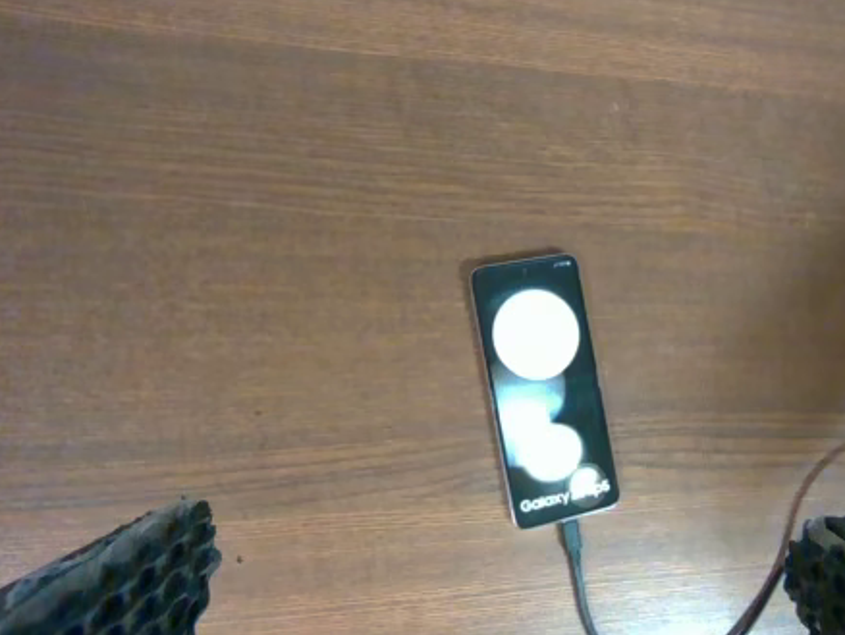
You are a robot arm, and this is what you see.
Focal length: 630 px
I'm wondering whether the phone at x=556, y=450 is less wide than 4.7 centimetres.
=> no
